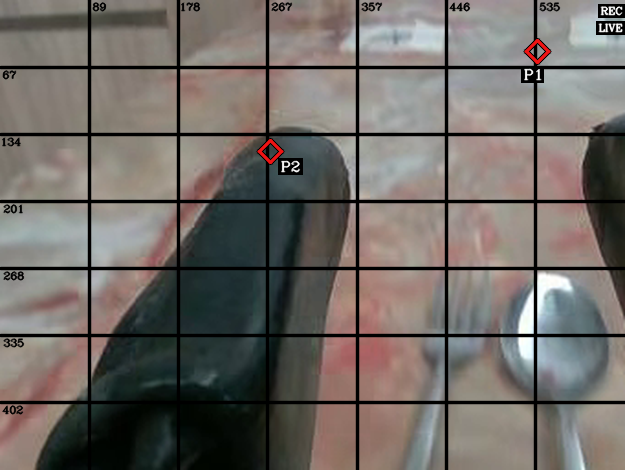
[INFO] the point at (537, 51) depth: 61.5 cm
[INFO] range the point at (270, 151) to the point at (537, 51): 58.4 cm
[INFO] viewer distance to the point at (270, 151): 8.6 cm
